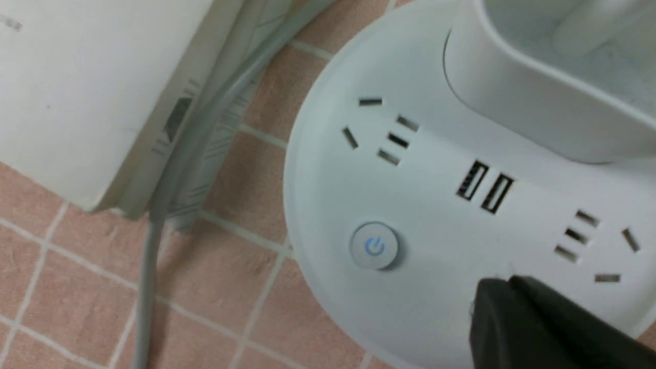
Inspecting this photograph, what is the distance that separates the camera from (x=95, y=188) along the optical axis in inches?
6.36

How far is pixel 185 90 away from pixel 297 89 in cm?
4.4

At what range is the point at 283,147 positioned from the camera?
19.0 cm

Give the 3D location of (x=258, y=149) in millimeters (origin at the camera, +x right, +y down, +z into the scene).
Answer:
(-28, -17, 190)

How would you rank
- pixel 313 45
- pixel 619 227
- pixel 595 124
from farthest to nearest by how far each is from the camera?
1. pixel 313 45
2. pixel 619 227
3. pixel 595 124

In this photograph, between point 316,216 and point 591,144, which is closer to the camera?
point 591,144

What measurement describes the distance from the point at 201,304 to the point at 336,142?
91 mm

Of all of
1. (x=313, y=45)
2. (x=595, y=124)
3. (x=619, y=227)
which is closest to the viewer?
(x=595, y=124)

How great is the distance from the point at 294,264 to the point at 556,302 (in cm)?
10.8

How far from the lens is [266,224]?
191 mm

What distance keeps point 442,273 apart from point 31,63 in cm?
16.2

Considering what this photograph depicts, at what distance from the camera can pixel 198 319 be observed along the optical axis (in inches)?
7.67

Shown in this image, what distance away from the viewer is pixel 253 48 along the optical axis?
0.613ft

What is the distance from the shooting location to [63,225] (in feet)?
0.66

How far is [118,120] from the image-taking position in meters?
0.16

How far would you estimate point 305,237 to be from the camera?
165 millimetres

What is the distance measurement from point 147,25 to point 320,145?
72mm

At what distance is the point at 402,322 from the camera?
0.525 feet

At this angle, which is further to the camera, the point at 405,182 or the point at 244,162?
the point at 244,162

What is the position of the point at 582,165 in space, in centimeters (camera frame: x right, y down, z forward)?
(8.4, -0.8, 15.4)

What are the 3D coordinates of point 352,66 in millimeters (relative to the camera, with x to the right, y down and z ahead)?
(9, -44, 165)

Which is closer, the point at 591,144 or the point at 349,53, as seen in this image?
the point at 591,144

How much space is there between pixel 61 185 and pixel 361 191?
0.10 meters
